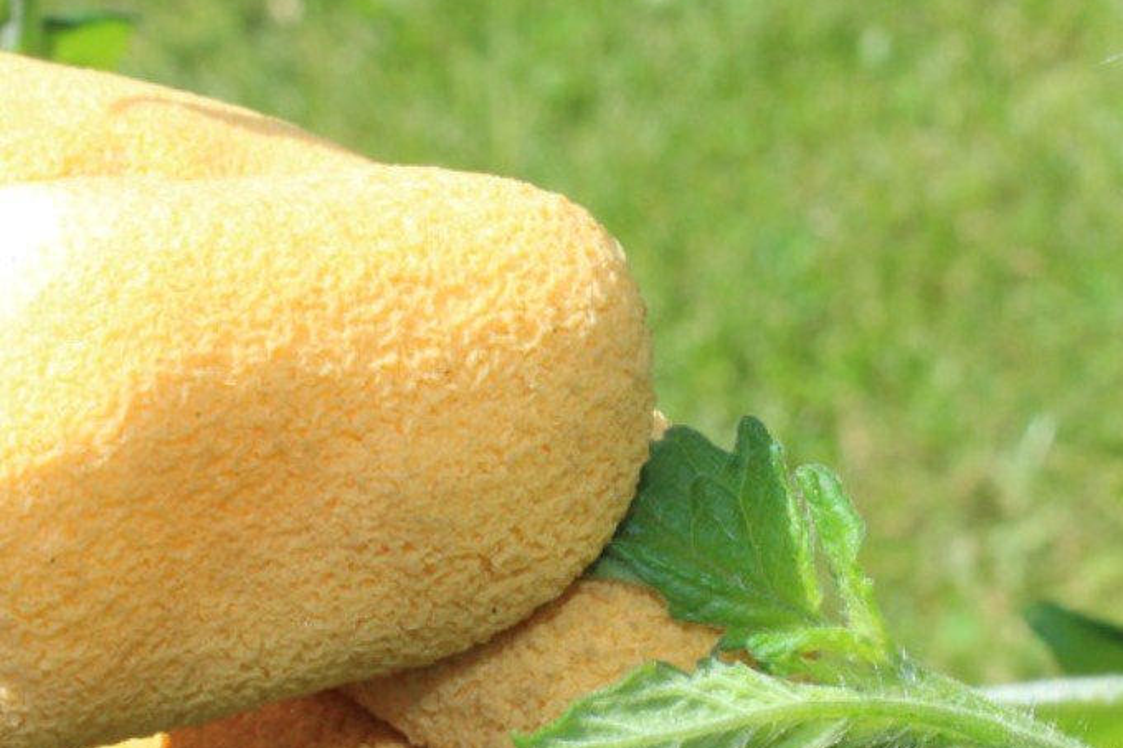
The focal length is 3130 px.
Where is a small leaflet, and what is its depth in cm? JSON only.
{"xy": [753, 552], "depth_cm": 18.9}
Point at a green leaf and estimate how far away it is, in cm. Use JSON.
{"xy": [808, 729], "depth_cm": 18.1}
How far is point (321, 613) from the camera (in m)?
0.18
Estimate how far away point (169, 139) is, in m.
0.19
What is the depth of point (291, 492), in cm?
17.7
